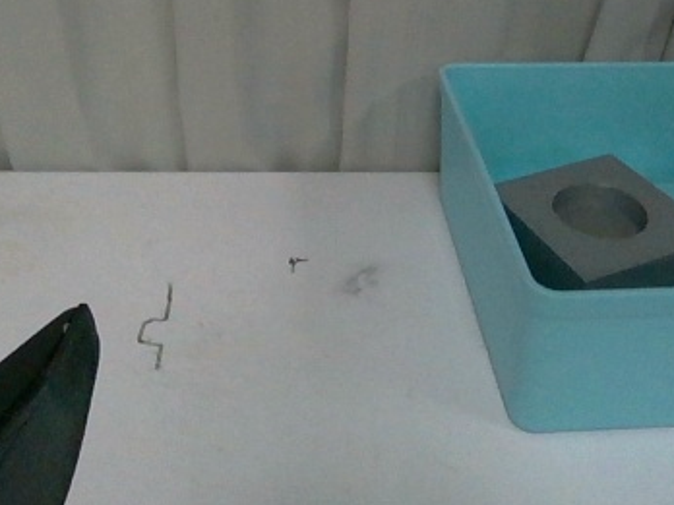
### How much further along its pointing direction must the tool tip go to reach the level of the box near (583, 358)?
Estimated 189 mm.

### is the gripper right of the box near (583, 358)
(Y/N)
N

